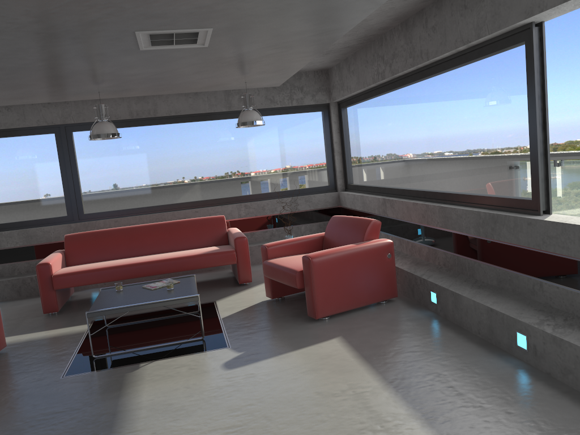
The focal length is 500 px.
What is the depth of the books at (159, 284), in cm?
535.0
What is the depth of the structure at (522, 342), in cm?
362.2
